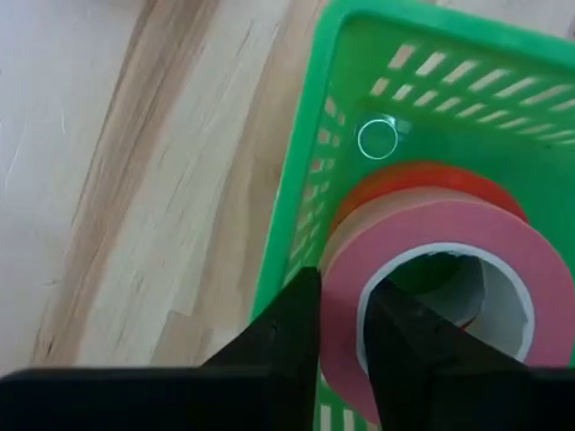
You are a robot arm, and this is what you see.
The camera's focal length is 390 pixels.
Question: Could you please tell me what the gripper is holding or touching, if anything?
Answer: A pink roll of tape

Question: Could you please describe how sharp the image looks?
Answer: Slightly blurry

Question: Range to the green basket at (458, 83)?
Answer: The depth is 0.11 m.

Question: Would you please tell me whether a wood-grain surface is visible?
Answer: Yes, it is

